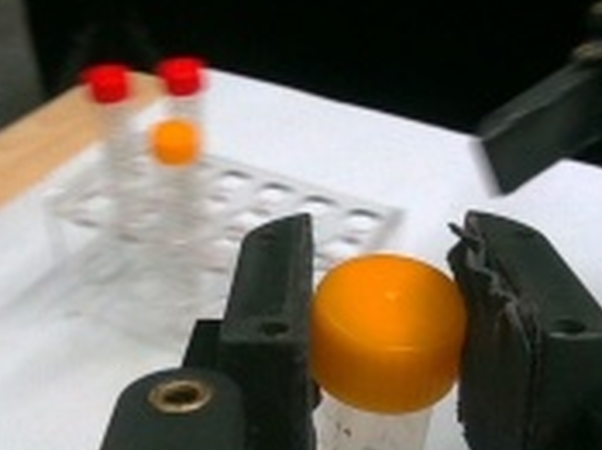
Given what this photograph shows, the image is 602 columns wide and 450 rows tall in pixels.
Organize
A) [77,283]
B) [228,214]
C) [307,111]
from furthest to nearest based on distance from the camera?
[307,111], [77,283], [228,214]

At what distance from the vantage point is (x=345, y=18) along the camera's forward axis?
1.076 metres

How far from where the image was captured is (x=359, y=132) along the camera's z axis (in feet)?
1.872

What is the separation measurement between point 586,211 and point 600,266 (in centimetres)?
5.8

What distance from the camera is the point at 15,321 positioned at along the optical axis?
397mm

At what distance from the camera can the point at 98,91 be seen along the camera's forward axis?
1.136ft

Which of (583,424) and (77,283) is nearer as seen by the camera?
(583,424)

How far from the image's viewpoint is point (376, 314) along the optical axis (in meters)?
0.087

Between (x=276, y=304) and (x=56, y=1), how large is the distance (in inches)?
60.44

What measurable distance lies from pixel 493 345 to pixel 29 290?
37.8cm

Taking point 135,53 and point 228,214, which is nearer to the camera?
point 228,214

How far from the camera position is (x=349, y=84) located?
3.690 feet

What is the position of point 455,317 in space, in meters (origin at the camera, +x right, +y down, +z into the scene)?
(0.018, 0.011, 0.088)

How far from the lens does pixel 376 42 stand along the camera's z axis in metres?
1.061

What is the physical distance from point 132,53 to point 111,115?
1184mm

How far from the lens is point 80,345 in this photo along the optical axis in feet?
1.260

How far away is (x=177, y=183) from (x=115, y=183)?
63 mm

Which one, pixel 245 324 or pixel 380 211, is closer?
pixel 245 324

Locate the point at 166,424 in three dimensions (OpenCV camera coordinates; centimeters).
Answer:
(-1.2, 1.8, 6.6)

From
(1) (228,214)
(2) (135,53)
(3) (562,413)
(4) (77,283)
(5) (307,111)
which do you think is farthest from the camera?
(2) (135,53)

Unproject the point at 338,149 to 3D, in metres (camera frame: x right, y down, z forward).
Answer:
(0.028, -0.055, 0.548)

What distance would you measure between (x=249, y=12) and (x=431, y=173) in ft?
2.446

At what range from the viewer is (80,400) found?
13.97 inches
